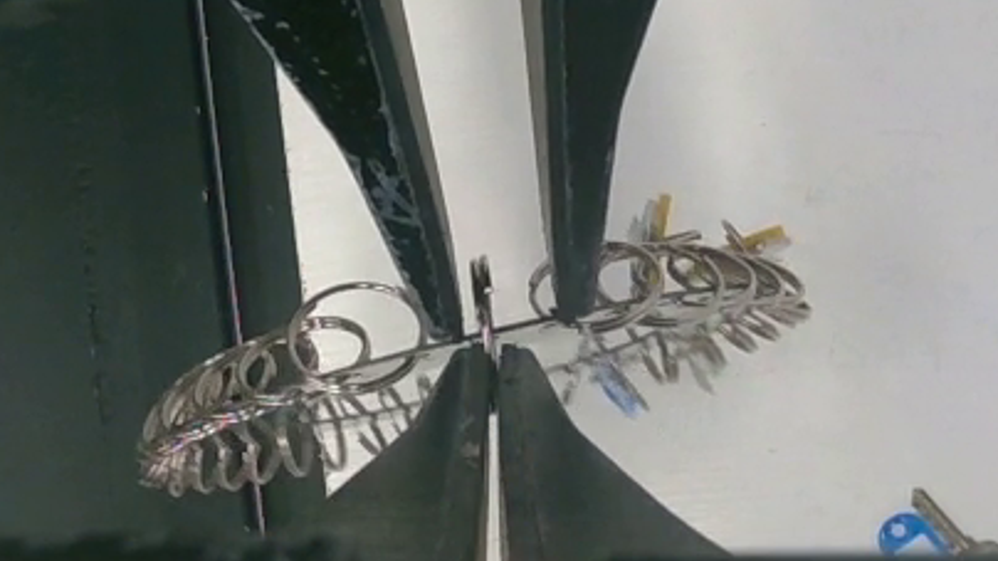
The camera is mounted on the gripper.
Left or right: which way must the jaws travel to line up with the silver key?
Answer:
right
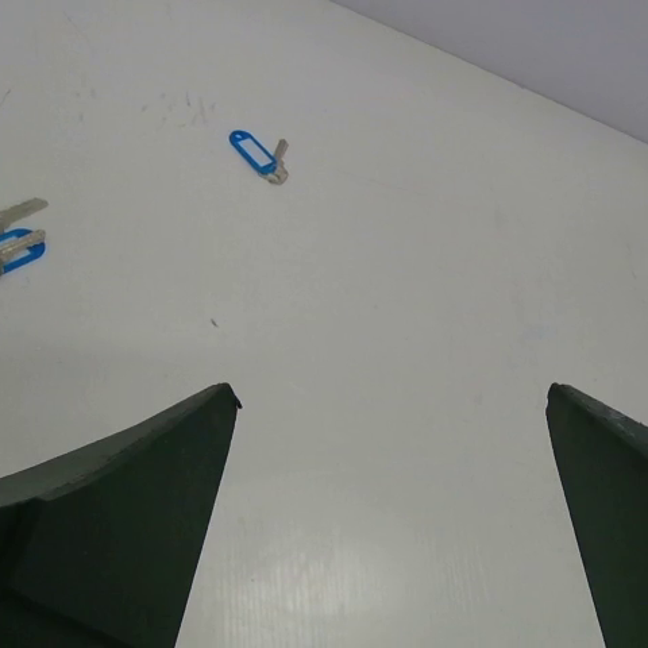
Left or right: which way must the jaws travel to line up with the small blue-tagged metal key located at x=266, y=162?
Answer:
left
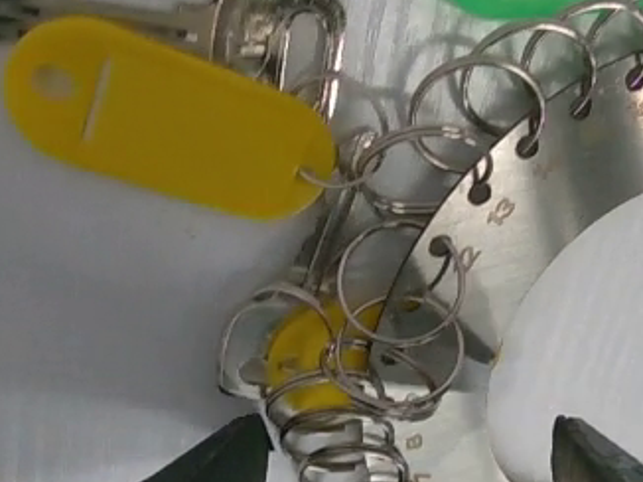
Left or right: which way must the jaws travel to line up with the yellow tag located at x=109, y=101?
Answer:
left
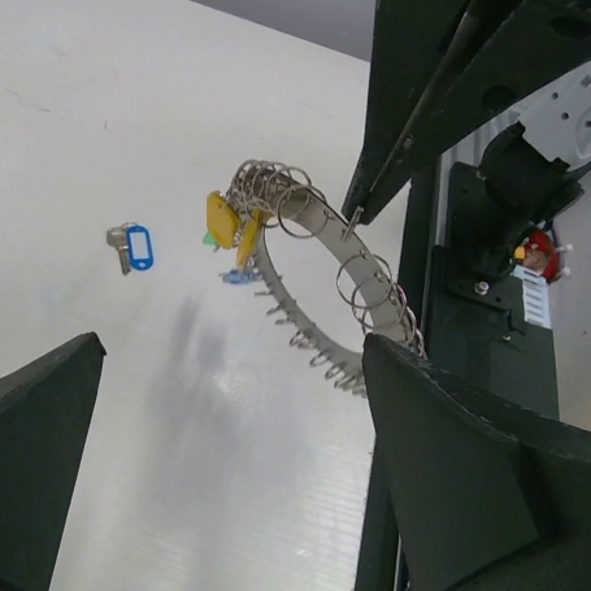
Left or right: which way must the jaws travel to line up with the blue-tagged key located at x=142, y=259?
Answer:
left
